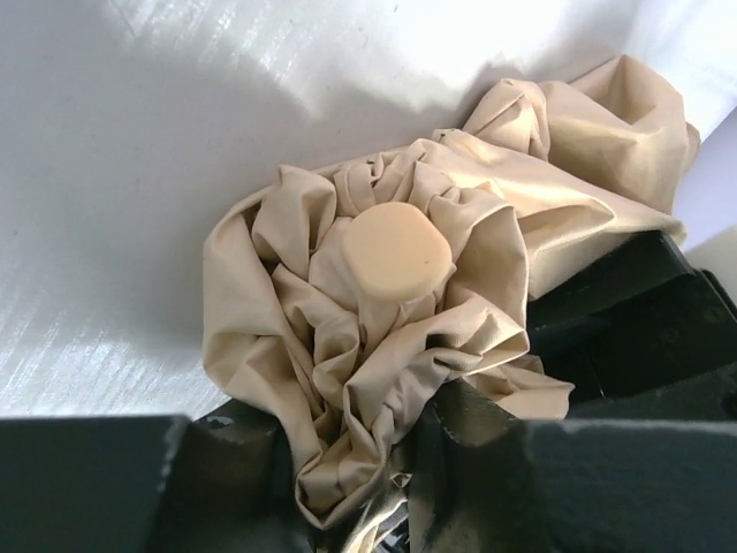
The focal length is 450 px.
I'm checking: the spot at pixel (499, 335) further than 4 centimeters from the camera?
yes
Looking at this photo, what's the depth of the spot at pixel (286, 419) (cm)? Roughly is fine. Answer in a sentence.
The distance from the camera to the spot at pixel (286, 419) is 8 centimeters.
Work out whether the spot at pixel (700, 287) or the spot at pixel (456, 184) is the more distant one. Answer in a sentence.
When the spot at pixel (700, 287) and the spot at pixel (456, 184) are compared by camera distance, the farther is the spot at pixel (700, 287).
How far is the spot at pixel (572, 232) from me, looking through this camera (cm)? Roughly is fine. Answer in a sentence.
From where the picture was taken, the spot at pixel (572, 232) is about 13 centimeters away.
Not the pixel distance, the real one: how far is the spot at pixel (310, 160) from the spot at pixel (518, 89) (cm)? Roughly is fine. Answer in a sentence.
The 3D distance between the spot at pixel (310, 160) and the spot at pixel (518, 89) comes to 7 centimeters.
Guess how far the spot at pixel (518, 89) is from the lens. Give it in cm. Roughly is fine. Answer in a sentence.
The distance between the camera and the spot at pixel (518, 89) comes out to 13 centimeters.
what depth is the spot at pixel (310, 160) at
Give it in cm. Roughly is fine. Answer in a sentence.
From the viewpoint of this photo, the spot at pixel (310, 160) is 11 centimeters away.
